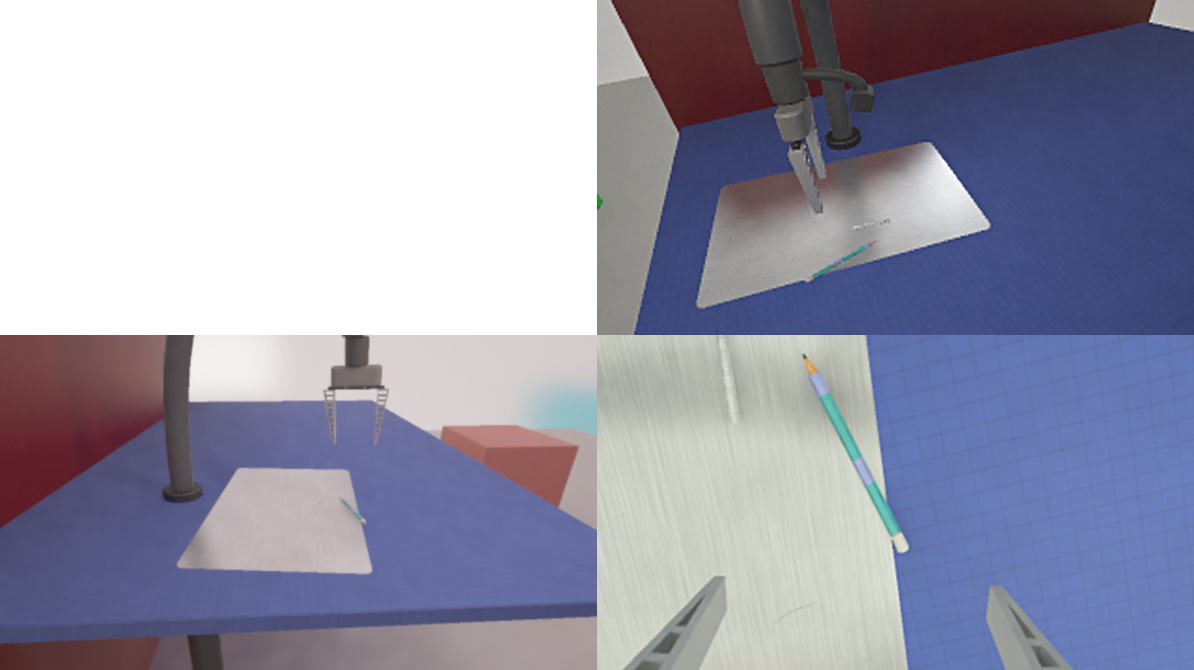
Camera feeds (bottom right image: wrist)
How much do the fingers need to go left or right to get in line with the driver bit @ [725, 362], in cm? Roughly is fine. Measured left/right from the fingertips, the driver bit @ [725, 362] sits 8 cm to the left.
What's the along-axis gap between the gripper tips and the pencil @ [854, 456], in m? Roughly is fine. Along the tool axis, the pencil @ [854, 456] sits beyond the tool tip by 0.14 m.
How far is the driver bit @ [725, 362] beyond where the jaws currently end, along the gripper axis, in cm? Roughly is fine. The fingertips would draw level with the driver bit @ [725, 362] after a forward move of 14 cm.
